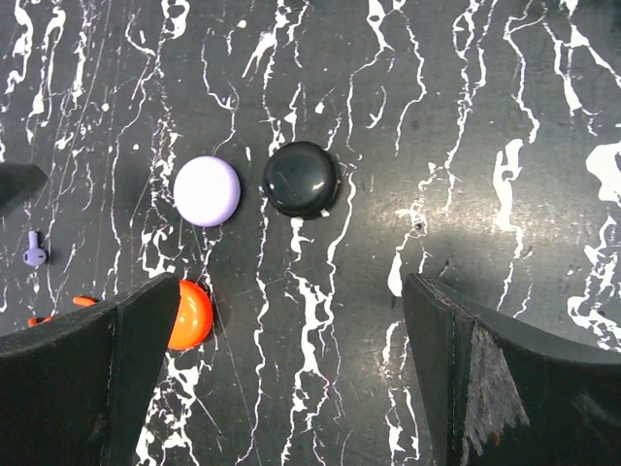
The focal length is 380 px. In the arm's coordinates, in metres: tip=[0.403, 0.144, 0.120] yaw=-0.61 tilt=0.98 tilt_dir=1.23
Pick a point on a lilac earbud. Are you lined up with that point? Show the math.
Lilac earbud: at (35, 256)
Where the gripper would land, going straight down: (352, 270)
Offset right in the image ≈ -0.276 m
Offset up in the image ≈ 0.008 m
Image right, in the arm's axes = (cos(yaw), sin(yaw)) = (cos(-0.61), sin(-0.61)) = (0.820, -0.573)
Image up, in the arm's axes = (-sin(yaw), cos(yaw)) = (0.573, 0.820)
Move = offset right * image right + offset up * image up = -0.276 * (0.820, -0.573) + 0.008 * (0.573, 0.820) = (-0.222, 0.165) m
New position = tip + move = (0.403, 0.144) + (-0.222, 0.165) = (0.181, 0.309) m
Length of the move = sqrt((-0.222)^2 + 0.165^2) = 0.277 m
Lined up (within 0.02 m)? 0.277 >= 0.02, so no
